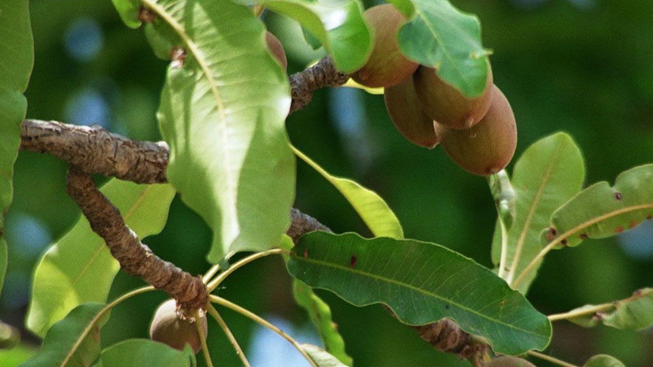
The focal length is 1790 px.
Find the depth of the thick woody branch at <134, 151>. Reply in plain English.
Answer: Approximately 814 mm.
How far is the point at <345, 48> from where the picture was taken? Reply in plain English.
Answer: Roughly 717 mm from the viewpoint.
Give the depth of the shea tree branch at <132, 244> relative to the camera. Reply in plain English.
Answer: 824 mm, roughly.
